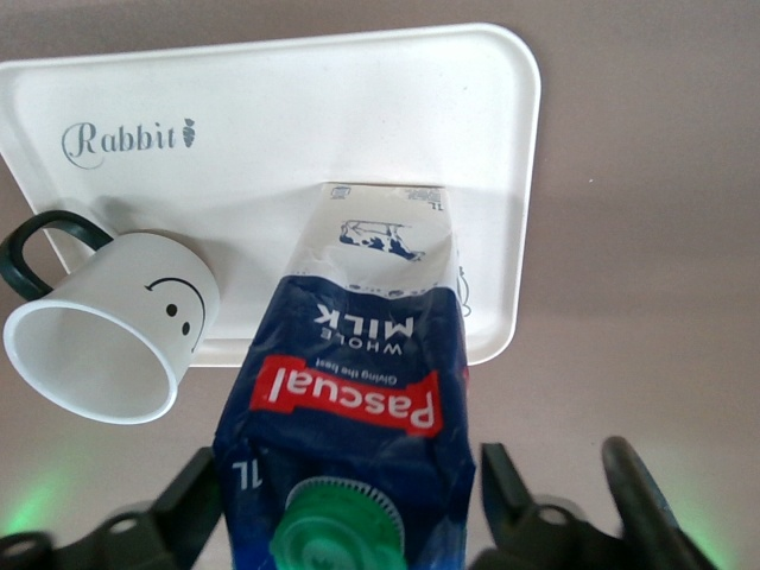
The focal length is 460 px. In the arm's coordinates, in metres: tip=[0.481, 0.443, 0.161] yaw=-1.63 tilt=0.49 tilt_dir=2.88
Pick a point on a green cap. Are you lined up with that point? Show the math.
Green cap: pixel (339, 525)
Going straight down, the gripper lands at: (389, 239)
Offset right in the picture ≈ 0.004 m
Offset up in the picture ≈ 0.030 m, after correcting for the viewing angle (in raw pixels, the point is below the landing spot)
Picture right, in the arm's axes = (cos(yaw), sin(yaw)) = (cos(-1.63), sin(-1.63)) = (-0.059, -0.998)
Picture up, in the arm's axes = (-sin(yaw), cos(yaw)) = (0.998, -0.059)
Move = offset right × picture right + offset up × picture up = 0.004 × (-0.059, -0.998) + 0.030 × (0.998, -0.059) = (0.030, -0.006) m
Goal = tip + move = (0.481, 0.443) + (0.030, -0.006) = (0.511, 0.437) m
Distance to move = √(0.030² + (-0.006)²) = 0.031 m
Lined up (within 0.02 m)? 0.031 ≥ 0.02, so no
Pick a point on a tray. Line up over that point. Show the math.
Tray: pixel (209, 147)
Going straight down, the gripper lands at: (389, 239)
Offset right in the picture ≈ -0.106 m
Offset up in the picture ≈ 0.059 m
Picture right, in the arm's axes = (cos(yaw), sin(yaw)) = (cos(-1.63), sin(-1.63)) = (-0.059, -0.998)
Picture up, in the arm's axes = (-sin(yaw), cos(yaw)) = (0.998, -0.059)
Move = offset right × picture right + offset up × picture up = -0.106 × (-0.059, -0.998) + 0.059 × (0.998, -0.059) = (0.065, 0.102) m
Goal = tip + move = (0.481, 0.443) + (0.065, 0.102) = (0.546, 0.545) m
Distance to move = √(0.065² + 0.102²) = 0.121 m
Lined up to begin with (within 0.02 m)? 0.121 ≥ 0.02, so no
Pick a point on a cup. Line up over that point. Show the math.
Cup: pixel (103, 343)
Going straight down, the gripper lands at: (389, 239)
Offset right in the picture ≈ -0.179 m
Offset up in the picture ≈ -0.054 m
Picture right, in the arm's axes = (cos(yaw), sin(yaw)) = (cos(-1.63), sin(-1.63)) = (-0.059, -0.998)
Picture up, in the arm's axes = (-sin(yaw), cos(yaw)) = (0.998, -0.059)
Move = offset right × picture right + offset up × picture up = -0.179 × (-0.059, -0.998) + (-0.054) × (0.998, -0.059) = (-0.043, 0.182) m
Goal = tip + move = (0.481, 0.443) + (-0.043, 0.182) = (0.438, 0.625) m
Distance to move = √((-0.043)² + 0.182²) = 0.187 m
Lined up to begin with (within 0.02 m)? 0.187 ≥ 0.02, so no
